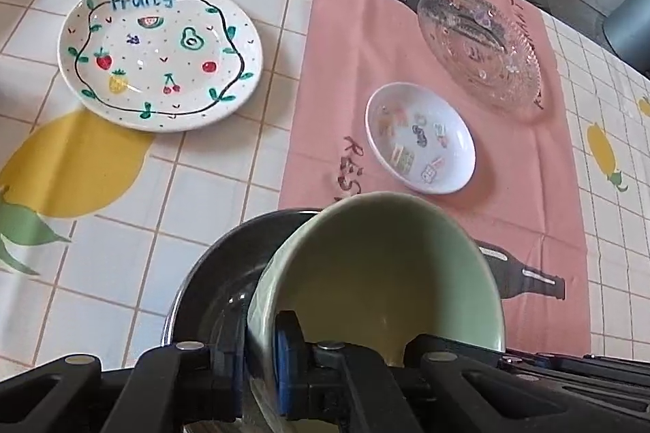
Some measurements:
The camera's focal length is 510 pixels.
(1) I'm curious how wide the small white dish at 420,139 is. In centimetres, please.
Solution: 9.8 centimeters
(2) What distance is there between the pale green ceramic bowl at 382,269 and the small white dish at 420,139? In centimetres, please.
Solution: 22.2 centimeters
(3) Work out which of the small white dish at 420,139 and the pale green ceramic bowl at 382,269 is closer to the camera.
Solution: the pale green ceramic bowl
